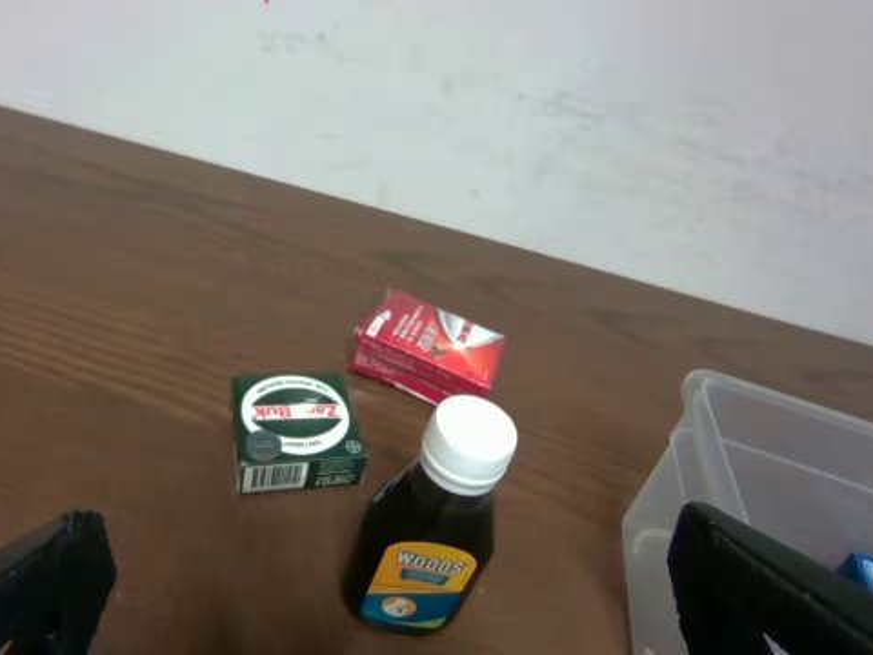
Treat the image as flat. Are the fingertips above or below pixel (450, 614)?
above

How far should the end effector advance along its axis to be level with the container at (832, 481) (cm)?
17.3

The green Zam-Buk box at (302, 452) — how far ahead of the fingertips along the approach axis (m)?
0.160

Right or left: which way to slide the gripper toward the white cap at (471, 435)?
right

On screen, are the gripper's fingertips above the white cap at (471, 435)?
no

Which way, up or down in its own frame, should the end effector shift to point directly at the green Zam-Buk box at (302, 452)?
down

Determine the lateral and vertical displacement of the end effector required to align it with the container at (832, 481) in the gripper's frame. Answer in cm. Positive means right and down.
+24.2, +13.7

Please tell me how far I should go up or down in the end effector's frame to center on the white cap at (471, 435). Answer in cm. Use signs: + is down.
+4.5

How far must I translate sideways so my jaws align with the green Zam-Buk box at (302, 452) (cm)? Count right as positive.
-3.6

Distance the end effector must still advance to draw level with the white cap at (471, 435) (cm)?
8.9

